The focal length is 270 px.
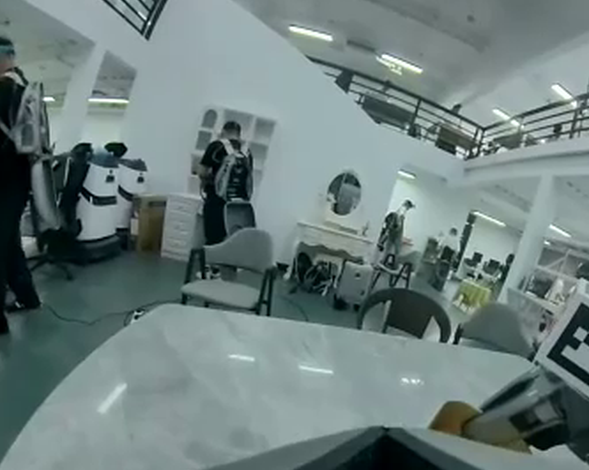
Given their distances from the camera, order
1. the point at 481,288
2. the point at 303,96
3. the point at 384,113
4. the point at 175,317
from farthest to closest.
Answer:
the point at 384,113
the point at 481,288
the point at 303,96
the point at 175,317

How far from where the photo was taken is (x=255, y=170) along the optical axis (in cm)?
338.3

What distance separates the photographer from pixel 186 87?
3399 millimetres

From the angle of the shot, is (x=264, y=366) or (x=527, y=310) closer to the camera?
(x=264, y=366)

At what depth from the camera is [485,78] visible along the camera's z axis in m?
4.956

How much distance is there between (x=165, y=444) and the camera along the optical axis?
26.6 centimetres

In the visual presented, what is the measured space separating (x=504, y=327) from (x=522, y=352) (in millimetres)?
179

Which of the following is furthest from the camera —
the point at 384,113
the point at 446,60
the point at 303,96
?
the point at 446,60

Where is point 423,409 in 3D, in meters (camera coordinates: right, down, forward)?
(0.220, 0.313, 0.378)

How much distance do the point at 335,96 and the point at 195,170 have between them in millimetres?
1902

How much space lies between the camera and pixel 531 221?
257.5cm

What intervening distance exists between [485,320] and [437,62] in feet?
24.556

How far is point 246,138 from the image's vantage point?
3.363 metres

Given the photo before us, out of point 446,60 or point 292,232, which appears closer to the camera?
point 292,232

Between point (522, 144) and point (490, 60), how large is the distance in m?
2.634

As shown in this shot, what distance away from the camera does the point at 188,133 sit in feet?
11.227

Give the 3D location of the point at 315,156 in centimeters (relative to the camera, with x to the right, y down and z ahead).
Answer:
(23.4, -97.5, 340.4)

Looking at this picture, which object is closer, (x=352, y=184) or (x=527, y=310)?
(x=527, y=310)

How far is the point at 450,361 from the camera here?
1.838 ft

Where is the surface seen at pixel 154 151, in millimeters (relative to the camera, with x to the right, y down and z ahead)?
(-1774, -1083, 3486)

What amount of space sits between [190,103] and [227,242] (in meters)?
2.532

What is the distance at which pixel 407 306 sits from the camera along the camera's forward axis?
1443mm

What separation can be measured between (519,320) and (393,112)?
478.9 cm
